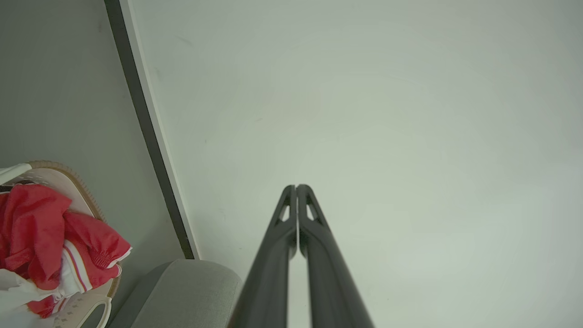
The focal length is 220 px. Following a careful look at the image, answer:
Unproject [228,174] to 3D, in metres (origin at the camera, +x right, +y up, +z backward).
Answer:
(-0.218, -0.002, -0.762)

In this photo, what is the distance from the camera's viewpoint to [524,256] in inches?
35.20

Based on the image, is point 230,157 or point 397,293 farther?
point 397,293

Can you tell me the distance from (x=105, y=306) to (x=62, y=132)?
0.37 meters

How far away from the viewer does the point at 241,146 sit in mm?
708

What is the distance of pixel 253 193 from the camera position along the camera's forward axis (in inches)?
31.45

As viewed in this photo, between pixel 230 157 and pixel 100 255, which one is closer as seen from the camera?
pixel 100 255

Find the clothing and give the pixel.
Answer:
[41,237]

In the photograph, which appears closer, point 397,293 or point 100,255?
point 100,255

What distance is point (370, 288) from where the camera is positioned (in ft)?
3.40

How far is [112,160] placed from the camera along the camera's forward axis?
58.4cm

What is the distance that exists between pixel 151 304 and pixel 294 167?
0.55 metres

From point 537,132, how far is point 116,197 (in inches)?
48.90

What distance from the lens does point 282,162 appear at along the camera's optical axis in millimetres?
732

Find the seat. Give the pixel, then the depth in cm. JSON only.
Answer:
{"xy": [182, 291], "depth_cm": 59.9}

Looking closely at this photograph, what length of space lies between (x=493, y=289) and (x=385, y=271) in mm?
556

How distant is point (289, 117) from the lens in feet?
2.16

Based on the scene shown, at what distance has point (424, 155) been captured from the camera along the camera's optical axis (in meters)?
0.69

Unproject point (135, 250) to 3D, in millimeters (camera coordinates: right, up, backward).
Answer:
(-488, -240, -671)
